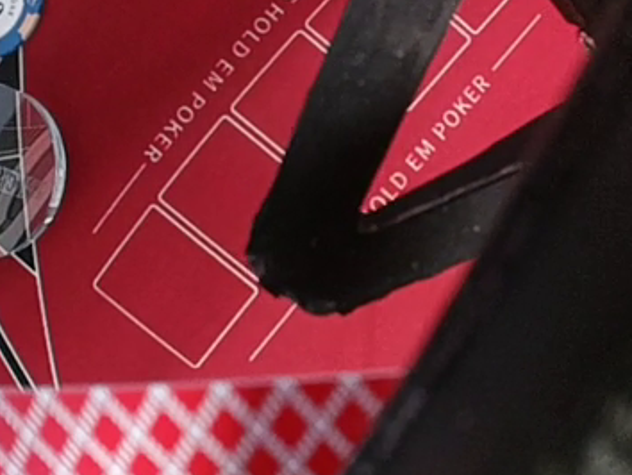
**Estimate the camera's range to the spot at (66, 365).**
~19.7 centimetres

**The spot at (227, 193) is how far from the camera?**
~19.6 centimetres

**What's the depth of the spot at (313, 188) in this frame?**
~7.9 centimetres

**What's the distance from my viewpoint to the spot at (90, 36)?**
~18.8 centimetres

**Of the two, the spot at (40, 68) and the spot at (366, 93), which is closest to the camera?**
the spot at (366, 93)

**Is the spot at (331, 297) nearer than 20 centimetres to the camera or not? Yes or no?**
yes

